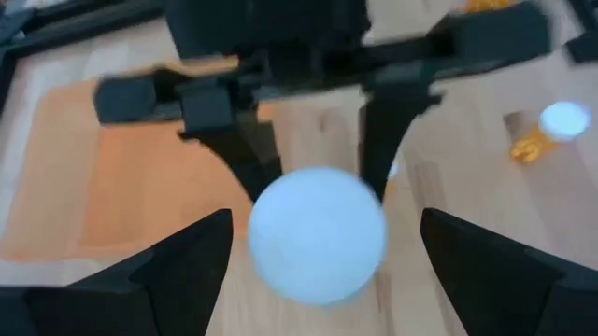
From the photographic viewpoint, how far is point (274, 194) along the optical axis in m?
0.098

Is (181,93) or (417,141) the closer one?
(181,93)

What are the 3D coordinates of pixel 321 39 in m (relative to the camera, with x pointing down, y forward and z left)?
(-0.045, 0.103, -0.007)

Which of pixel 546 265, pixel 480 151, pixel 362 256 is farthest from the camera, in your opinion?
pixel 480 151

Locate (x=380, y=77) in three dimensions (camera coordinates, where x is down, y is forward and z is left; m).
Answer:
(-0.036, 0.117, -0.031)

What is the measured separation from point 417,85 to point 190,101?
0.285 ft

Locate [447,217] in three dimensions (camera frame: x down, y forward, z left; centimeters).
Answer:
(1.5, 9.5, -4.6)

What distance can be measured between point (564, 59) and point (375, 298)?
27.7 centimetres

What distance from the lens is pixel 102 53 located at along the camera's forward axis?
431mm

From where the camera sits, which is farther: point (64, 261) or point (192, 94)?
point (64, 261)

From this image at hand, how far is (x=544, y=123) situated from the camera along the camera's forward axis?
21.1 cm

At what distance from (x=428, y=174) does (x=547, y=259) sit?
0.212 m

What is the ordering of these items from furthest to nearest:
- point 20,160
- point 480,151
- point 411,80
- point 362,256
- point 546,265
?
point 20,160 → point 480,151 → point 411,80 → point 362,256 → point 546,265

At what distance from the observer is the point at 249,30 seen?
0.316ft

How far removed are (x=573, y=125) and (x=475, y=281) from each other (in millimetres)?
189

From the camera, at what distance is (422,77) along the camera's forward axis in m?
0.111

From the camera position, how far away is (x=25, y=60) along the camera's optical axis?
1.536 ft

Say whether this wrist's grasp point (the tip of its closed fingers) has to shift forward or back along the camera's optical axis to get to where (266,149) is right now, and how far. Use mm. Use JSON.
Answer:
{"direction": "forward", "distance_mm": 27}

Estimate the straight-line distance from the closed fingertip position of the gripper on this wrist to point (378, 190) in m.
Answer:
0.033

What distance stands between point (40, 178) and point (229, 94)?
0.979ft

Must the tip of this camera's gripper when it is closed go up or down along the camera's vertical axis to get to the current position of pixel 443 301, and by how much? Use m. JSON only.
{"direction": "down", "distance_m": 0.083}

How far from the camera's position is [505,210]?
0.245m

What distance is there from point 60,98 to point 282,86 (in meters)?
0.328

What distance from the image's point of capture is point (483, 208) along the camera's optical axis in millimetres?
249

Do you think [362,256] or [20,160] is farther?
[20,160]

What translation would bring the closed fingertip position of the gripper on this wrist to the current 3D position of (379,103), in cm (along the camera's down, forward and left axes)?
(-4.5, 0.6, -2.0)

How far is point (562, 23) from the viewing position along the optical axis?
28.7 cm
